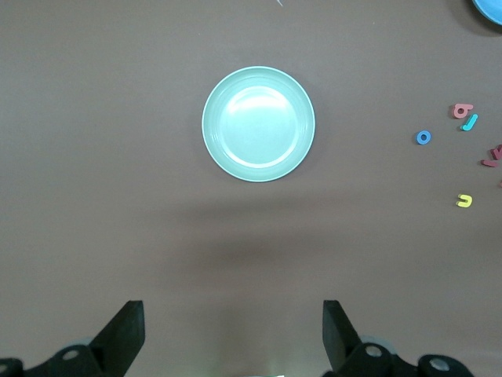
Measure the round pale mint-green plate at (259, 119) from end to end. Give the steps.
True size ≈ 19.8 cm
Endpoints: (218, 164), (298, 83)
Size in pixels = √((298 - 218)² + (164 - 83)²) = 114 px
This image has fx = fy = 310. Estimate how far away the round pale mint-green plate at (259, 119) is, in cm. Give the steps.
Depth = focal length · true size / size in pixels = 310 · 19.8 / 114 = 53.8 cm
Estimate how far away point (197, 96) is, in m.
0.549
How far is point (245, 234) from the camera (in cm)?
59.9
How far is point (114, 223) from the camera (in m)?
0.597
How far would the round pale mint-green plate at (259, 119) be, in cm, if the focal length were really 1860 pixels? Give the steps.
Depth = focal length · true size / size in pixels = 1860 · 19.8 / 114 = 323.1 cm
